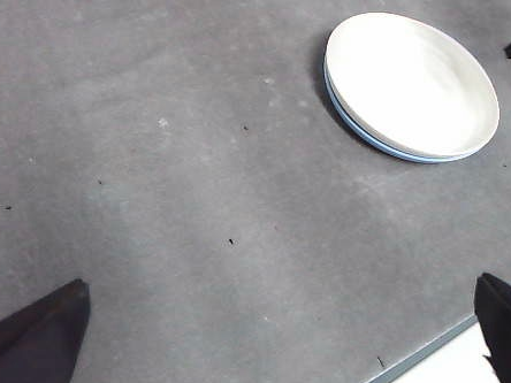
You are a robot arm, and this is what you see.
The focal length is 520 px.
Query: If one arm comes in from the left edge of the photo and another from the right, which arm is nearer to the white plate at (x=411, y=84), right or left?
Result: Right.
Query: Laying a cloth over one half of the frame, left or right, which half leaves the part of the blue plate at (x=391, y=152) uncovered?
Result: Left.
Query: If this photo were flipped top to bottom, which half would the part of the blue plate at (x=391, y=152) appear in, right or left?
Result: Right.
